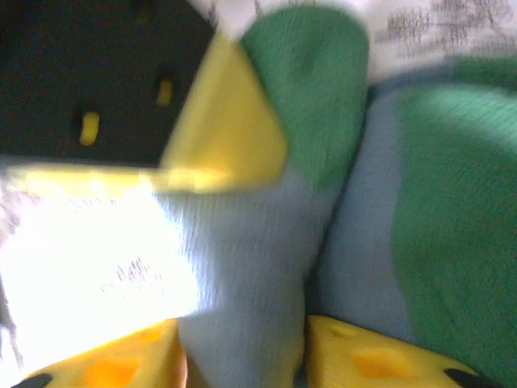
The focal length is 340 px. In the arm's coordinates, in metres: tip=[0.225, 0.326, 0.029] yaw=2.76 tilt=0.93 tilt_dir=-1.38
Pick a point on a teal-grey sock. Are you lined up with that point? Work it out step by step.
Teal-grey sock: pixel (249, 285)
Going straight down, the gripper lands at: (247, 335)
Offset right in the image: about 0.012 m
Offset up in the image: about 0.012 m
Image right, in the arm's axes = (cos(yaw), sin(yaw)) = (cos(2.76), sin(2.76)) = (-0.928, 0.372)
Image up, in the arm's axes = (-sin(yaw), cos(yaw)) = (-0.372, -0.928)
Move = offset right * image right + offset up * image up = 0.012 * (-0.928, 0.372) + 0.012 * (-0.372, -0.928) = (-0.016, -0.007) m
Goal = tip + move = (0.225, 0.326) + (-0.016, -0.007) = (0.209, 0.319) m
Distance to move = sqrt((-0.016)^2 + (-0.007)^2) = 0.017 m
Lined up (within 0.02 m)? 0.017 < 0.02, so yes
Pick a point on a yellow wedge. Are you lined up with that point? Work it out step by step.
Yellow wedge: pixel (223, 130)
Going straight down, the gripper lands at: (247, 335)
Offset right in the image: about 0.015 m, ignoring height (the point only appears left of the landing spot because of the viewpoint)
Offset up in the image: about 0.045 m
Image right, in the arm's axes = (cos(yaw), sin(yaw)) = (cos(2.76), sin(2.76)) = (-0.928, 0.372)
Image up, in the arm's axes = (-sin(yaw), cos(yaw)) = (-0.372, -0.928)
Move = offset right * image right + offset up * image up = 0.015 * (-0.928, 0.372) + 0.045 * (-0.372, -0.928) = (-0.031, -0.036) m
Goal = tip + move = (0.225, 0.326) + (-0.031, -0.036) = (0.194, 0.290) m
Distance to move = sqrt((-0.031)^2 + (-0.036)^2) = 0.048 m
Lined up (within 0.02 m)? 0.048 >= 0.02, so no
